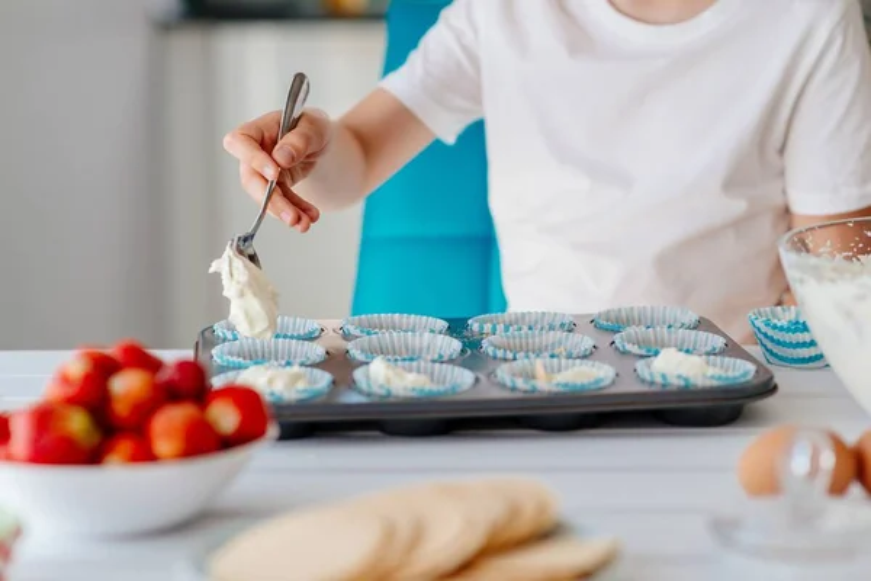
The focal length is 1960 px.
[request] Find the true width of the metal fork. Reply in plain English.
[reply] 2.8cm, roughly.
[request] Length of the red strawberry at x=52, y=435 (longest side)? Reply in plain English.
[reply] About 4.2cm, I think.
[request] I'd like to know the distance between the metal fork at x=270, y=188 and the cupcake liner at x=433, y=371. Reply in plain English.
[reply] Around 22.3cm, point to point.
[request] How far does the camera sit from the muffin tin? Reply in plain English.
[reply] It's 110.4cm away.
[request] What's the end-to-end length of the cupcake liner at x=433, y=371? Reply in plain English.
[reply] I'd say 7.1cm.
